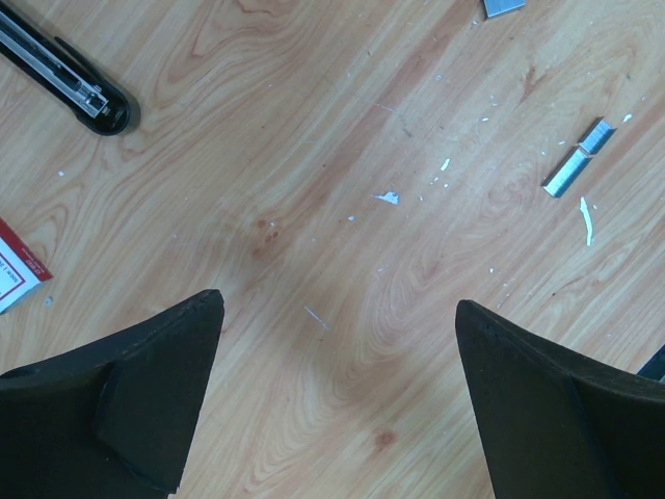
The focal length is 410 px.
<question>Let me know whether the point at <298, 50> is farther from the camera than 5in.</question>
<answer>Yes</answer>
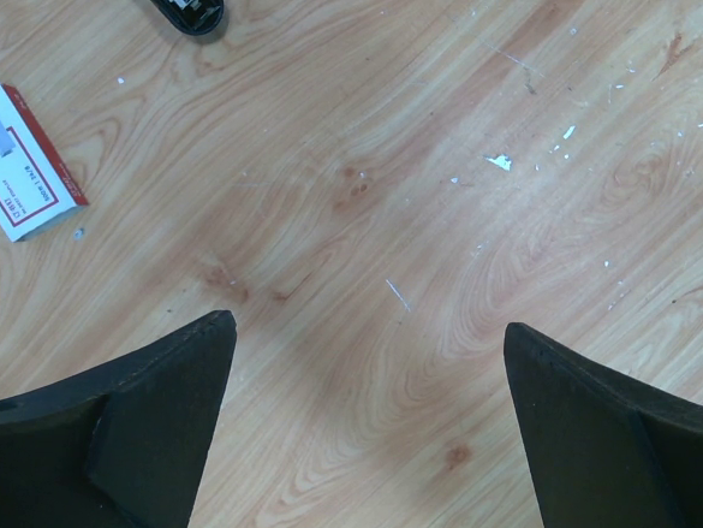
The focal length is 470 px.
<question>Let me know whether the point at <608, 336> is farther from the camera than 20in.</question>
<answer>No</answer>
